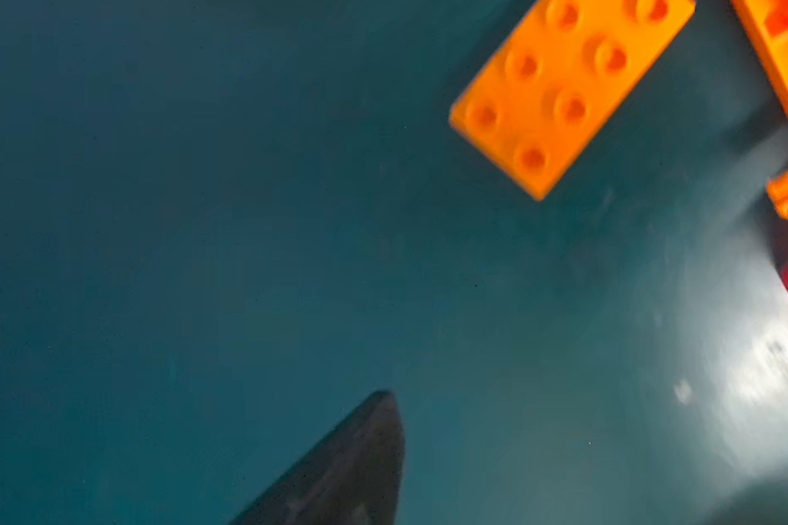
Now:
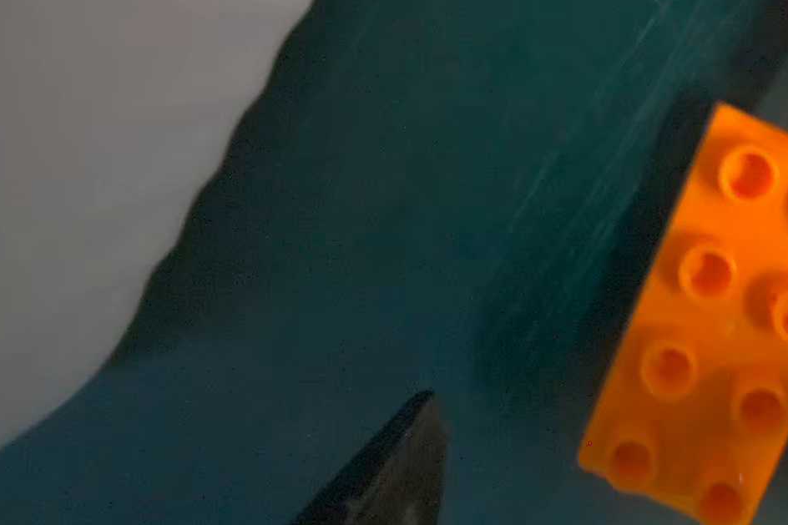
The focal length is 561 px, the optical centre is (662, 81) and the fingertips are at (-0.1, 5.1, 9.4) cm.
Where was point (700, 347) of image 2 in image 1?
[547, 60]
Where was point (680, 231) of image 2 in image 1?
out of view
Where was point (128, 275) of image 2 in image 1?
out of view
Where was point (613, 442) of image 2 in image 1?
[475, 104]
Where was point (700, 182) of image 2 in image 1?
out of view
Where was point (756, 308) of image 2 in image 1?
[588, 50]
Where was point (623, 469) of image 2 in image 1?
[477, 123]
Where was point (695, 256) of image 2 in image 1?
[560, 4]
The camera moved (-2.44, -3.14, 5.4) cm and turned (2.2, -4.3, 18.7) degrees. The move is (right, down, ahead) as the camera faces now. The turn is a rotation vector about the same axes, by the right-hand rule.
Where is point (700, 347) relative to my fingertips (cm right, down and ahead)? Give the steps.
Match in image 1: (547, 60)
Lens distortion: small, but non-square pixels can throw off triangulation
Depth: about 8.9 cm
Right of the camera: about 0.6 cm
Down from the camera: about 3.9 cm
Offset = (right, down, depth) - fingertips = (0.6, 3.9, 8.9) - (-0.1, 5.1, 9.4) = (0.7, -1.2, -0.5) cm
Between the fingers? maybe
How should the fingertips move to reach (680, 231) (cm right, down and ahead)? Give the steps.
Match in image 1: out of view, so can't triangulate
Depth: about 8.9 cm
Right of the camera: about 0.3 cm
Down from the camera: about 2.2 cm
Offset = (right, down, depth) - fingertips = (0.3, 2.2, 8.9) - (-0.1, 5.1, 9.4) = (0.4, -2.9, -0.5) cm
Between the fingers? no
